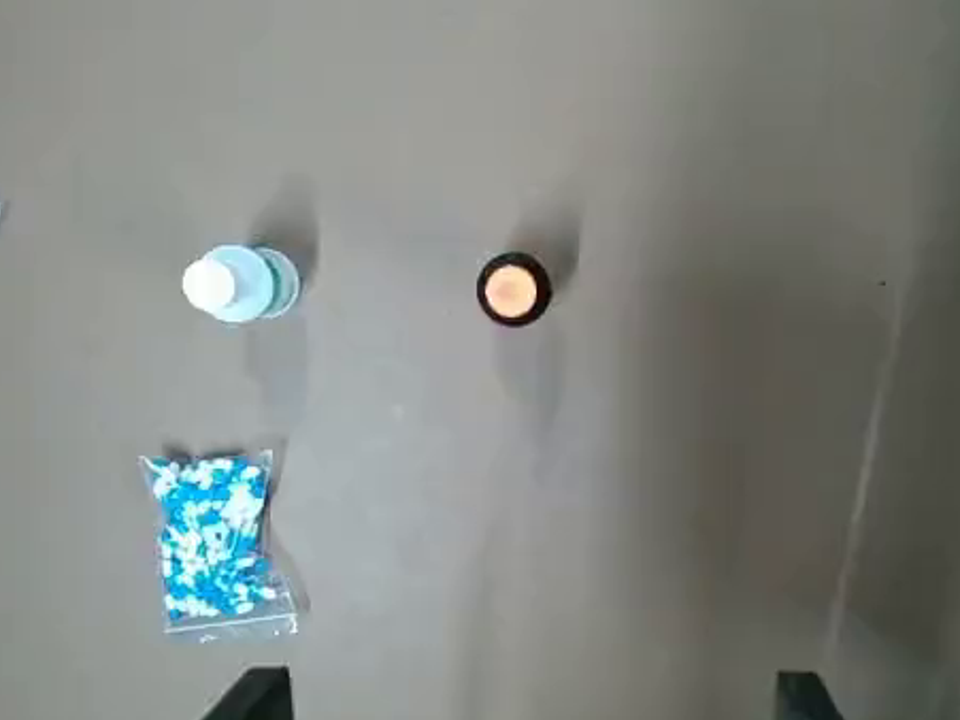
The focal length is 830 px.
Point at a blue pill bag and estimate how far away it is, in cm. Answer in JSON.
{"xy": [226, 591], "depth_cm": 58.3}
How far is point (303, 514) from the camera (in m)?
0.583
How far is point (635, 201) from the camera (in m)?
0.555
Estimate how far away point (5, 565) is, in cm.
58.1
